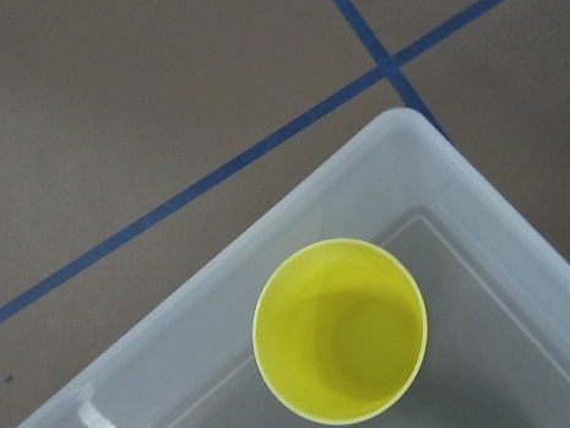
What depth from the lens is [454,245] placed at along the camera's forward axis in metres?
0.32

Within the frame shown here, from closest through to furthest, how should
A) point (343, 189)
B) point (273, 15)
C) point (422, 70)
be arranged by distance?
point (343, 189), point (422, 70), point (273, 15)

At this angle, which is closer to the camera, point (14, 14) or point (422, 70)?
point (422, 70)

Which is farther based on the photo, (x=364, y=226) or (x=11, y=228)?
(x=11, y=228)

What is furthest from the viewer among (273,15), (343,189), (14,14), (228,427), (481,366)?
(14,14)

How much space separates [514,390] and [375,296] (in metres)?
0.09

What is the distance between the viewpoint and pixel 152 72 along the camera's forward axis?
0.42 meters

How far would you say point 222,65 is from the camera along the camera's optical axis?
0.41 metres

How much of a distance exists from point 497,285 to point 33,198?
0.32m

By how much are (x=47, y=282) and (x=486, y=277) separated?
11.34 inches

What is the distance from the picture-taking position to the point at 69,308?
389 millimetres

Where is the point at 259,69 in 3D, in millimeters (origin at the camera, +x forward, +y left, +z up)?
(395, 18, 100)

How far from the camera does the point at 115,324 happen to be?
1.232 ft

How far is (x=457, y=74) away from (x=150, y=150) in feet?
0.70

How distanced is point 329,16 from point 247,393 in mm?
251

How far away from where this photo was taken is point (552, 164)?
0.32 metres

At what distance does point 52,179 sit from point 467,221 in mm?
295

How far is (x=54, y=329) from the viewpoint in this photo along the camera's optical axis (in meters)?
0.39

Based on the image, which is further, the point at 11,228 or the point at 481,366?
the point at 11,228

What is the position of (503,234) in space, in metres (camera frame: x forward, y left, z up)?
(0.238, -0.093, -0.009)

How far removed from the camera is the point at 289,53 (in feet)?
1.28

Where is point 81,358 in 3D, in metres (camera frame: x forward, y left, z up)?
(0.377, 0.131, -0.093)

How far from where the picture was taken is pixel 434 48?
1.177 feet
